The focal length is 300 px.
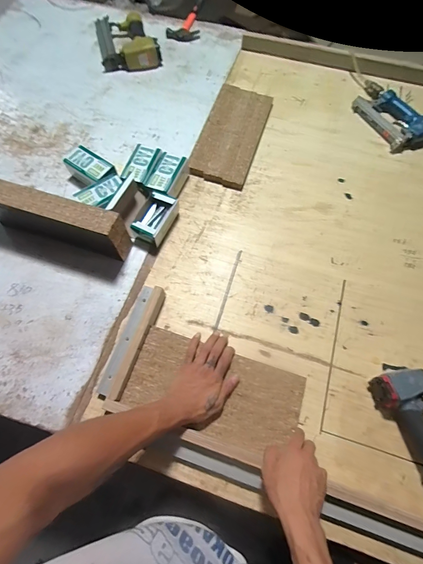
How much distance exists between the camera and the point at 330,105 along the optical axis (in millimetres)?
831

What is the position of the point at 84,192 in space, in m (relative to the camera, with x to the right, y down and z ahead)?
(-0.284, -0.199, 0.670)

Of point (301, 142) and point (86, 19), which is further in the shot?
point (86, 19)

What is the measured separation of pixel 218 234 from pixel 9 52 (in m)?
0.876

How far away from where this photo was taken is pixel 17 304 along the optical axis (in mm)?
625

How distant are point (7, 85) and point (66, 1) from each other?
1.450ft

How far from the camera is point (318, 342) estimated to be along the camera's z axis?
1.969ft

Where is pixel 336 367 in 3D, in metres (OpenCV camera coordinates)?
(0.241, 0.166, 0.584)

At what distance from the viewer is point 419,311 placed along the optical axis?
0.628 m

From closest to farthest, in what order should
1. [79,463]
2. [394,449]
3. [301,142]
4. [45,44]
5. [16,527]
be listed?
1. [16,527]
2. [79,463]
3. [394,449]
4. [301,142]
5. [45,44]

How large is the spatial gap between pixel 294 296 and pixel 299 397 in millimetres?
200

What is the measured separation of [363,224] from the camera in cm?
69.6

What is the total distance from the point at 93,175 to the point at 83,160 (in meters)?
0.048

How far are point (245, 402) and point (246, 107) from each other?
0.732 m

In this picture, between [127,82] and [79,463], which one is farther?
[127,82]

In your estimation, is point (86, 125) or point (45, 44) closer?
point (86, 125)

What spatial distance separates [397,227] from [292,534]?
633 millimetres

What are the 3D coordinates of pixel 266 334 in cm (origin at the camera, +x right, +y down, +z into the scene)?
(11.0, 10.5, 60.8)

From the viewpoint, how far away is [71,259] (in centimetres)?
65.7

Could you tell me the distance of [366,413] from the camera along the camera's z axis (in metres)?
0.556

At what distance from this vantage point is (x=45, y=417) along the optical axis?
54.9 cm

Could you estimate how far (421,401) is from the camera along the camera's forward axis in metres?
0.533

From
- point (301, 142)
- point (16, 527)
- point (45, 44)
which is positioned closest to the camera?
point (16, 527)
